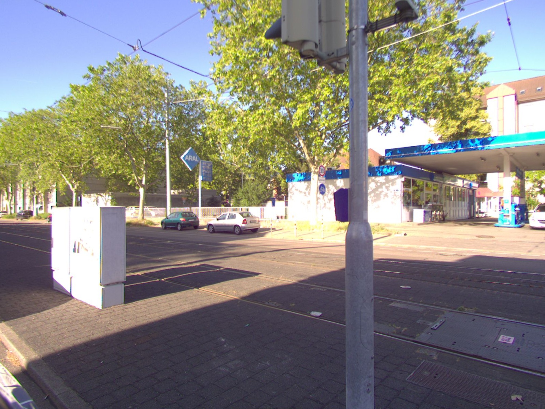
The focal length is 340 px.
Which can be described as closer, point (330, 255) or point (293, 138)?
point (330, 255)

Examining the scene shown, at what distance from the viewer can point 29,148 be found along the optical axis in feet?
125

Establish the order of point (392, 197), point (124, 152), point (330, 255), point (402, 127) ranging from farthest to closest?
point (124, 152)
point (392, 197)
point (402, 127)
point (330, 255)

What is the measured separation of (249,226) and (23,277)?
1475cm

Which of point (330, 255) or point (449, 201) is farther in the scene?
point (449, 201)

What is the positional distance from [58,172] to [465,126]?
58.0 meters

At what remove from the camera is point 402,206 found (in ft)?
75.3

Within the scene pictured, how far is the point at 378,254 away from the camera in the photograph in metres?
10.5

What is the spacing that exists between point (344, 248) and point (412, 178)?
1455cm

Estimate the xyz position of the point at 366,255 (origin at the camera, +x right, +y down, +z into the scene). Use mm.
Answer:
(2778, 1470, 10094)

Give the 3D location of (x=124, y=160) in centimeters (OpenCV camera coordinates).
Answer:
(-1504, -434, 3439)

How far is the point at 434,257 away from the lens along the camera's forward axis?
32.1ft

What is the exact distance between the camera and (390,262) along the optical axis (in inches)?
342

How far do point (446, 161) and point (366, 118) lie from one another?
84.7ft

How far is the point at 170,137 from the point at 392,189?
21.3 m

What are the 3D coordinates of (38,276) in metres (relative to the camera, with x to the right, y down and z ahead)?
(-4.88, 1.46, 7.03)

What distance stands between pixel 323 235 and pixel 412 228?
18.0 ft

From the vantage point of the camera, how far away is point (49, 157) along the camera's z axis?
40.9 metres

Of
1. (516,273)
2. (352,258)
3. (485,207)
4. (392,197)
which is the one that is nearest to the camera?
(516,273)

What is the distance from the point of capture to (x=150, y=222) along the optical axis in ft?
103

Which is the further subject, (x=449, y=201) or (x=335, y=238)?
(x=449, y=201)

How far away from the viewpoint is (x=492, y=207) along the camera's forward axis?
158ft

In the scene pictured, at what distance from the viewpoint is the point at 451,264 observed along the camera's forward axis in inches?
322
